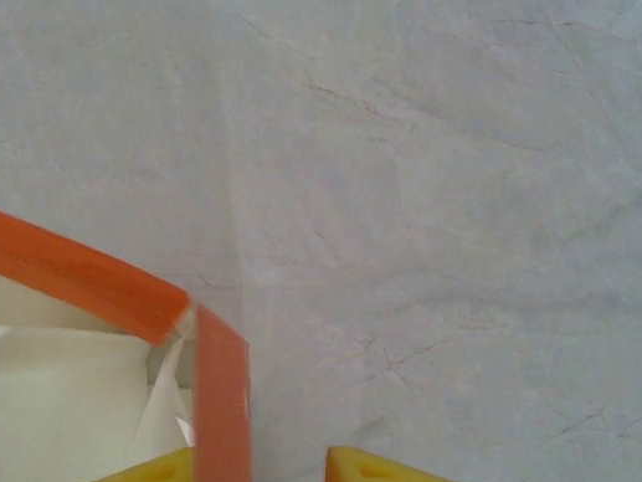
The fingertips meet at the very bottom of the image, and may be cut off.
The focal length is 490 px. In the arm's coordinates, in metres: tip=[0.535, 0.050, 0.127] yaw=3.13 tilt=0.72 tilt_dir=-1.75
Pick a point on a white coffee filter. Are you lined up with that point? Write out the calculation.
White coffee filter: at (29, 413)
Where the gripper would land, going straight down: (226, 443)
Gap right in the image ~ -0.076 m
Gap up in the image ~ 0.012 m
Image right, in the arm's axes = (cos(yaw), sin(yaw)) = (cos(3.13), sin(3.13)) = (-1.000, 0.012)
Image up, in the arm's axes = (-sin(yaw), cos(yaw)) = (-0.012, -1.000)
Move = gap right * image right + gap up * image up = -0.076 * (-1.000, 0.012) + 0.012 * (-0.012, -1.000) = (0.076, -0.013) m
New position = tip + move = (0.535, 0.050) + (0.076, -0.013) = (0.611, 0.037) m
Length of the move = sqrt(0.076**2 + (-0.013)**2) = 0.077 m
Lined up (within 0.02 m)? 0.077 >= 0.02, so no
